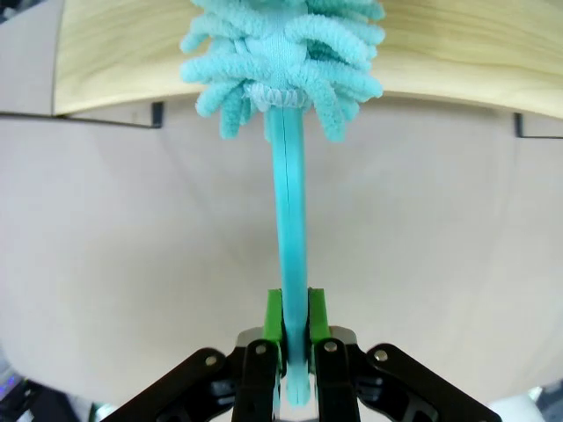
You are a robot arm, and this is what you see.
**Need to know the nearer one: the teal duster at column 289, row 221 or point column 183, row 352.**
The teal duster at column 289, row 221.

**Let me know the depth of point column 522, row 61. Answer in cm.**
13.0 cm.

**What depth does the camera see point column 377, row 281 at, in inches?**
12.9 in.

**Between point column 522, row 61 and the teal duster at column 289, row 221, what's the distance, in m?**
0.161 m.

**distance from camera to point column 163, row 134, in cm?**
30.2 cm.

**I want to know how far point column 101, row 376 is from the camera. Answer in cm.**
37.1 cm.

